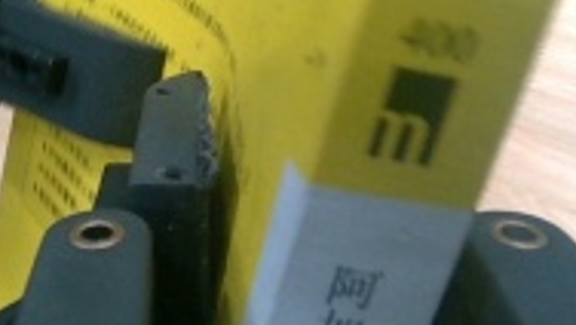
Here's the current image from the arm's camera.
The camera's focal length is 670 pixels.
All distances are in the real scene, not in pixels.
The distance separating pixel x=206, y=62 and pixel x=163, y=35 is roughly 4 cm.
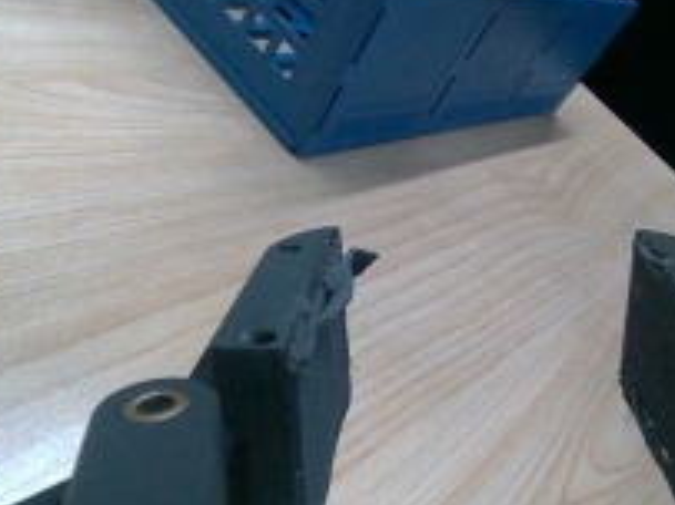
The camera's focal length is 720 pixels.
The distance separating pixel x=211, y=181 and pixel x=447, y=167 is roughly 14 cm.
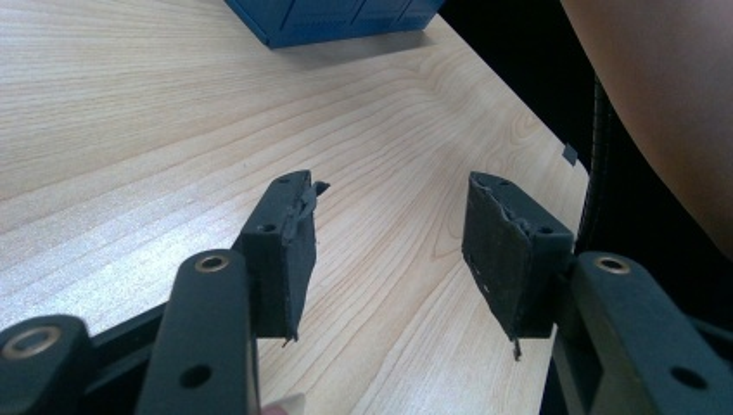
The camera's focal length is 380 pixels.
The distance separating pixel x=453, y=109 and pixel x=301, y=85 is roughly 17 cm.
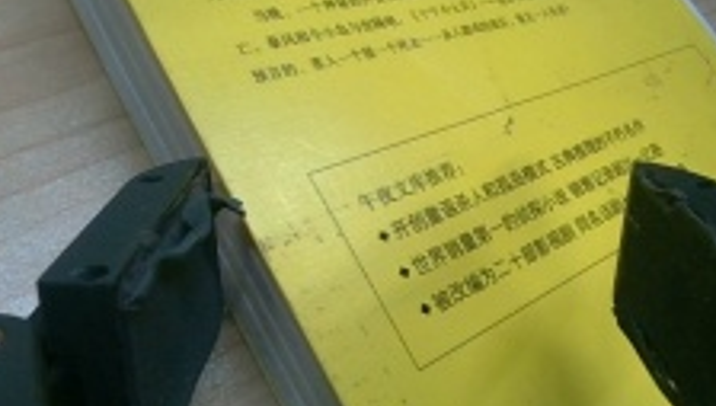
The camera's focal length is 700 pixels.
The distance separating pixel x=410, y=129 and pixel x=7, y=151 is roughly 7 cm.
